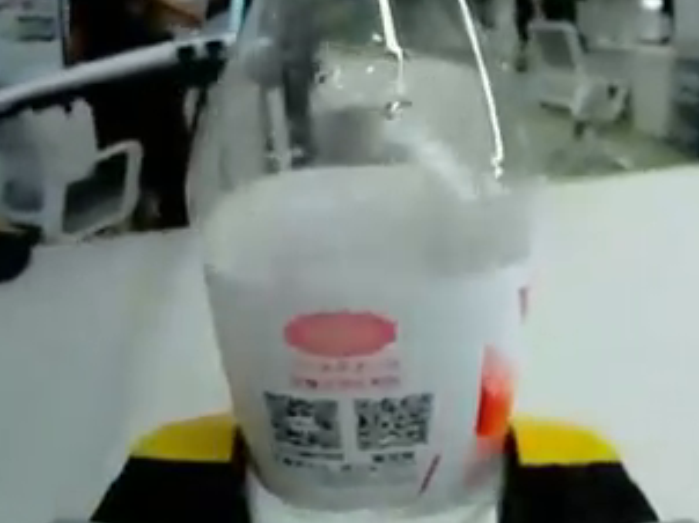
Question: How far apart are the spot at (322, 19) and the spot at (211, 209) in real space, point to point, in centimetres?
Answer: Straight line: 3.1 centimetres.

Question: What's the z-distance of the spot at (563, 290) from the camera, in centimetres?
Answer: 25.8 centimetres or so.

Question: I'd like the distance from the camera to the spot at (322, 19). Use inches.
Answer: Maybe 2.3 inches.

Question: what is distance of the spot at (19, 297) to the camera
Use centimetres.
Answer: 29.3 centimetres or so.

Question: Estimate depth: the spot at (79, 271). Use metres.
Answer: It's about 0.329 metres away.

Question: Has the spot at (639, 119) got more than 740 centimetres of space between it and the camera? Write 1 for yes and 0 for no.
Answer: 0

